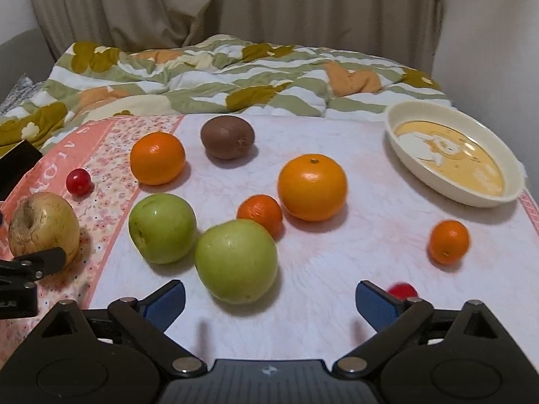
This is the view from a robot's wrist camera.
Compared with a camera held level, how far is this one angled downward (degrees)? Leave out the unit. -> 47
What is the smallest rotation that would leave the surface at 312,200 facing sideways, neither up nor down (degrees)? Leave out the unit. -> 30
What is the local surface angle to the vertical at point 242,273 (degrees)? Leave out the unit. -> 47
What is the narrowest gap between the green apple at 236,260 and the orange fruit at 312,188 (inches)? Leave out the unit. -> 1.7
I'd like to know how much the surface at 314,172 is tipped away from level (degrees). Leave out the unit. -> 17
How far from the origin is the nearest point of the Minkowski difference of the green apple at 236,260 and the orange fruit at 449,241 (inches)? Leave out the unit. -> 5.0
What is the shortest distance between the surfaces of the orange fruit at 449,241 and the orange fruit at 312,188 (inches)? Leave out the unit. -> 3.0
